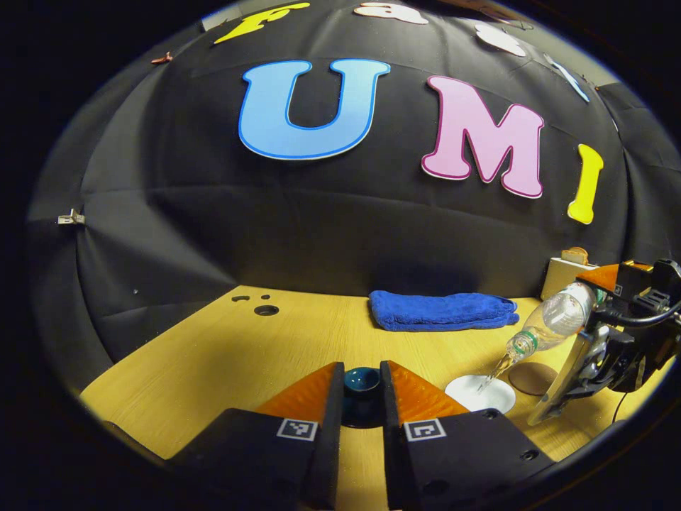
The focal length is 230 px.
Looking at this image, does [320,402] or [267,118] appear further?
[267,118]

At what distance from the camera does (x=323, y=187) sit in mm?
449

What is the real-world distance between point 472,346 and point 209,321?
506mm

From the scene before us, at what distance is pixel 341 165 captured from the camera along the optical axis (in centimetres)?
42.7

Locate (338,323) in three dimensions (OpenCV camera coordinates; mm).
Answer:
(-7, 154, 445)

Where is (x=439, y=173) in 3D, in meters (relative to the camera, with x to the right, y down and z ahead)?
(0.201, -0.195, 0.417)

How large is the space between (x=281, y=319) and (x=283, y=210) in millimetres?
259

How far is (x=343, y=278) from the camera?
1.832 ft

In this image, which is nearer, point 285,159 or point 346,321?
point 285,159

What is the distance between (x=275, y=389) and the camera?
9.12 inches

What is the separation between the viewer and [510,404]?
0.145m

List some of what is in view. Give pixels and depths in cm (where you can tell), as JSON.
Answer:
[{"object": "pale box", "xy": [565, 273]}, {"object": "white teacup", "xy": [479, 399]}, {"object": "dark teal teacup lid", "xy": [361, 384], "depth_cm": 11.7}, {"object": "bottle", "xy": [551, 323]}, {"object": "folded blue towel", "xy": [443, 310], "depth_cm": 46.8}]

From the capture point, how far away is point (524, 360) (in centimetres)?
24.6

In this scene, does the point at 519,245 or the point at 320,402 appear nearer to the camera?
the point at 320,402

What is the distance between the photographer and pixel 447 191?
43.3cm

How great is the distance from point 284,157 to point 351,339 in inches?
15.99

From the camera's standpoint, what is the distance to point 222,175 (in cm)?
43.6

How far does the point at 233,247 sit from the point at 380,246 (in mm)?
362
